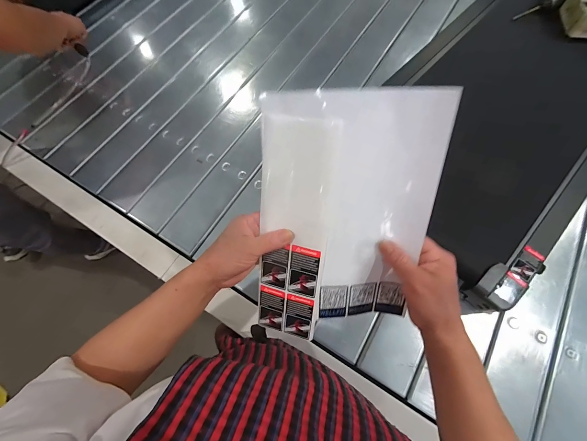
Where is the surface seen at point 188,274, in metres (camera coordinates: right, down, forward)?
(-0.115, 0.060, 0.299)

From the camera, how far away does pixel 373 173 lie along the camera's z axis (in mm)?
270

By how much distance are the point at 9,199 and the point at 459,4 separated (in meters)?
1.592

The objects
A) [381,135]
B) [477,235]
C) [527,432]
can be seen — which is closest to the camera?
[381,135]

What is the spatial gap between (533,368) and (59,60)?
4.839 ft

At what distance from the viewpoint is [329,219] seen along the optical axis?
0.958 feet

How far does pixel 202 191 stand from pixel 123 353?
44.9 cm

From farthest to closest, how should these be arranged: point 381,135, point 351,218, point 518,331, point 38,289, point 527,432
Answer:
point 38,289 → point 518,331 → point 527,432 → point 351,218 → point 381,135

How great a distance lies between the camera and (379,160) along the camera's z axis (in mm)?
263

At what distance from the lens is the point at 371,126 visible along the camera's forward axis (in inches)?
9.81

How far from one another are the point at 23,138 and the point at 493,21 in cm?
137.7

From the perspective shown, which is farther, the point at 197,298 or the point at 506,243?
the point at 506,243

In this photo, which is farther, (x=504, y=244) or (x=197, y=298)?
(x=504, y=244)

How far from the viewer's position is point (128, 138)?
2.449 feet

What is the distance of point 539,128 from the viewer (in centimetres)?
84.1

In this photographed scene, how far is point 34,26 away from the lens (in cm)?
64.5

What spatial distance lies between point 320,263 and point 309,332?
0.101 meters

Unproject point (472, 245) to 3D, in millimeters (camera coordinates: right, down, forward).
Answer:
(396, 56, 605)

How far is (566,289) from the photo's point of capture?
1.823 ft

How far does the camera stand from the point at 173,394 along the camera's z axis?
198 mm

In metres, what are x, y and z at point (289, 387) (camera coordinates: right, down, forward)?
(-0.004, 0.144, 0.235)

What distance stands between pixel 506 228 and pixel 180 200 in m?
0.717
